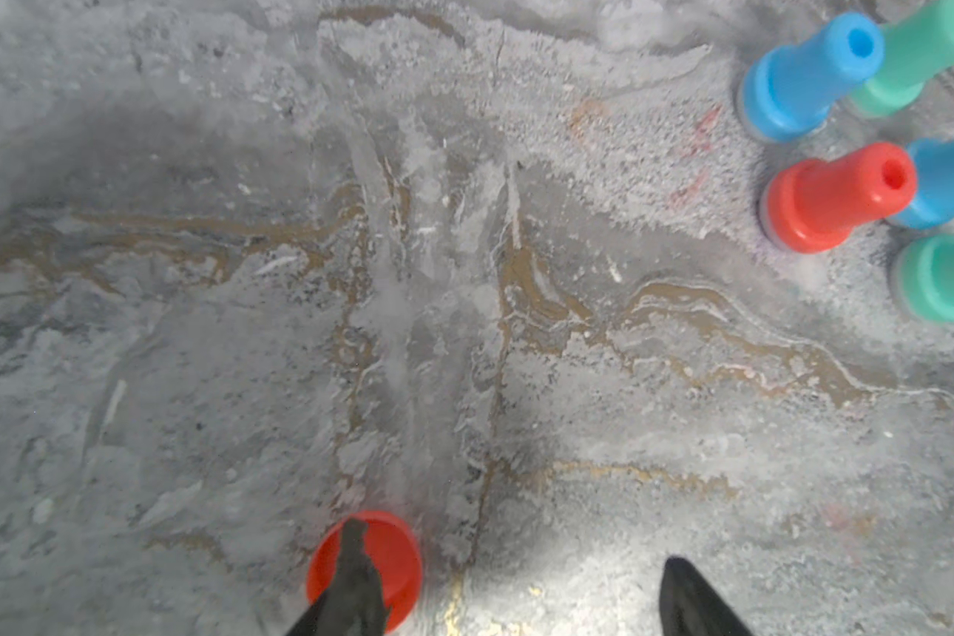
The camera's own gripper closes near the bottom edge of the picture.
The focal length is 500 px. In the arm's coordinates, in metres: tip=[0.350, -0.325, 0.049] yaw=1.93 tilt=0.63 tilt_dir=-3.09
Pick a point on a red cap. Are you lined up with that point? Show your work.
Red cap: at (396, 564)
Going straight down, the gripper lands at: (491, 531)
Gap right in the image ≈ -0.024 m
Gap up in the image ≈ -0.004 m
Image right, in the arm's axes = (cos(yaw), sin(yaw)) = (cos(1.93), sin(1.93)) = (-0.352, 0.936)
Image up, in the arm's axes = (-sin(yaw), cos(yaw)) = (-0.936, -0.352)
Move = gap right * image right + gap up * image up = -0.024 * (-0.352, 0.936) + (-0.004) * (-0.936, -0.352) = (0.012, -0.021) m
Goal = tip + move = (0.350, -0.325) + (0.012, -0.021) = (0.362, -0.346) m
Length of the move = sqrt(0.012^2 + (-0.021)^2) = 0.024 m
Lined up (within 0.02 m)? 0.024 >= 0.02, so no
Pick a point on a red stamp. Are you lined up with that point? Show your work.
Red stamp: at (835, 195)
Going straight down, the gripper lands at: (491, 531)
Gap right in the image ≈ 0.088 m
Gap up in the image ≈ 0.081 m
Image right, in the arm's axes = (cos(yaw), sin(yaw)) = (cos(1.93), sin(1.93)) = (-0.352, 0.936)
Image up, in the arm's axes = (-sin(yaw), cos(yaw)) = (-0.936, -0.352)
Move = gap right * image right + gap up * image up = 0.088 * (-0.352, 0.936) + 0.081 * (-0.936, -0.352) = (-0.107, 0.054) m
Goal = tip + move = (0.350, -0.325) + (-0.107, 0.054) = (0.243, -0.271) m
Length of the move = sqrt((-0.107)^2 + 0.054^2) = 0.120 m
Lined up (within 0.02 m)? 0.120 >= 0.02, so no
